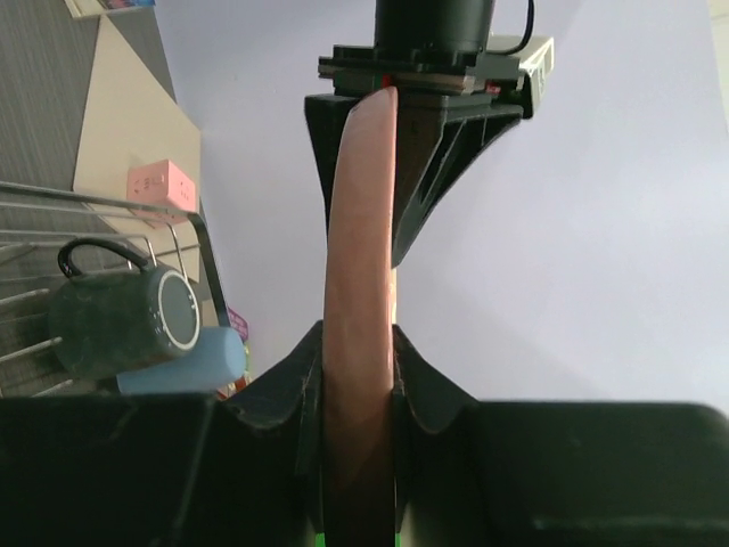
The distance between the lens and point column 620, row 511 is 0.029 m.
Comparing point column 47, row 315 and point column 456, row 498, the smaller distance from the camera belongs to point column 456, row 498.
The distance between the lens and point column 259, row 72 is 0.778 m.
